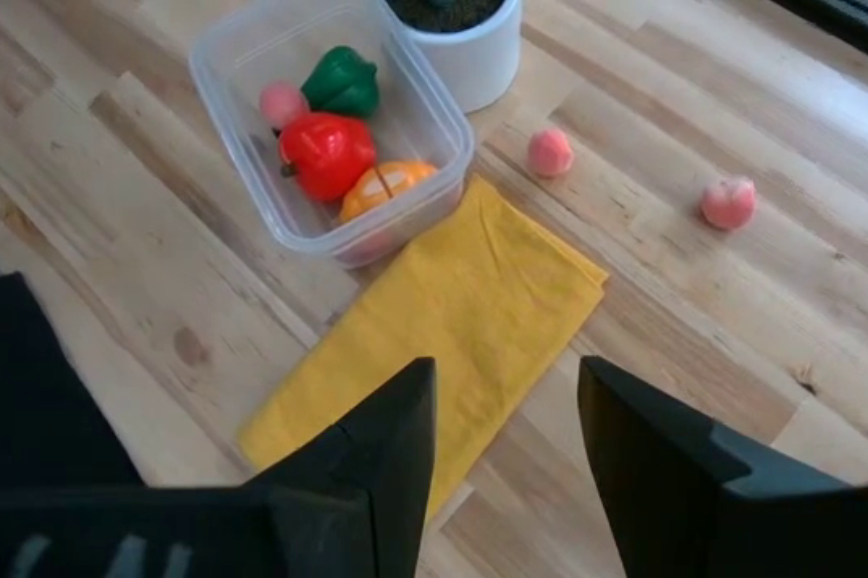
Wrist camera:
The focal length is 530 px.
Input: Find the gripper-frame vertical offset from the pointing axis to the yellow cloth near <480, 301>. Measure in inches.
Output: Shift 2.8 in down.
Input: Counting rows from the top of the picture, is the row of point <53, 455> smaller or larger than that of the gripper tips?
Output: The row number is larger for point <53, 455>.
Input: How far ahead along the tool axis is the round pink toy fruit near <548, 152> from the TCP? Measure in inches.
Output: Close to 10.5 in.
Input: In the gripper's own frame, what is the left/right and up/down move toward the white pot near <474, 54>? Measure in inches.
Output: It's 0.2 in left and 3.1 in up.
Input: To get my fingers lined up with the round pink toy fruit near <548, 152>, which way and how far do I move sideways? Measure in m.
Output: About 0.045 m right, I think.
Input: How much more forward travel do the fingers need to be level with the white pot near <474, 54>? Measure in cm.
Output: I'd say 26.7 cm.
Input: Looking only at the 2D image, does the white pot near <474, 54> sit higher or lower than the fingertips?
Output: The white pot near <474, 54> is higher in the 2D image.
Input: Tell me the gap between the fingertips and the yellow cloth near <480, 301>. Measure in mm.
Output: Estimated at 229 mm.
